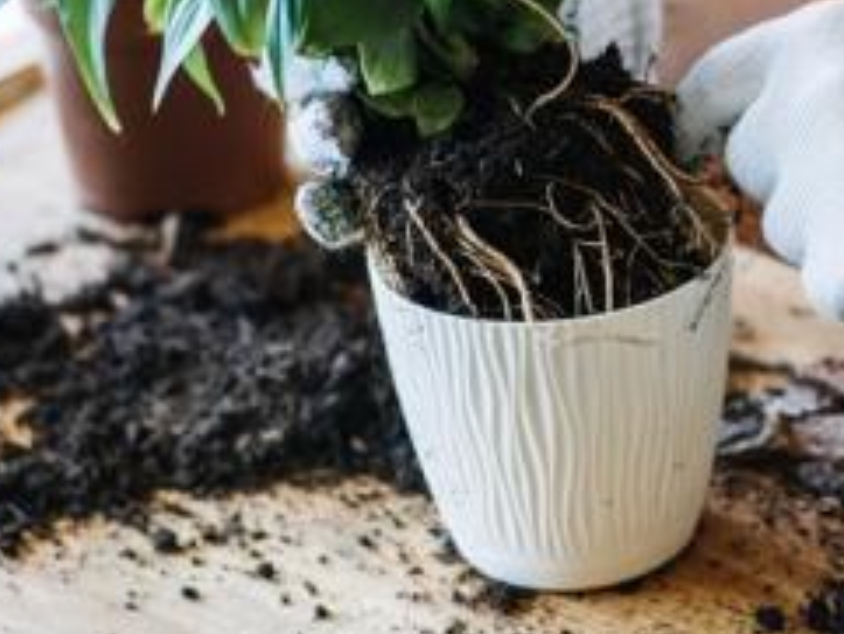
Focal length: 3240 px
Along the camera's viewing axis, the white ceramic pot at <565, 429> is 42 inches out.
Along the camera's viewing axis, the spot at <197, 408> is 48 inches out.
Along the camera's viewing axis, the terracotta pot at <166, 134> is 54 inches out.
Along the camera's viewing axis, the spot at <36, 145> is 58 inches out.
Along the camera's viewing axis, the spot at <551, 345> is 42 inches out.
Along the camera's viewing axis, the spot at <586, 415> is 42 inches out.
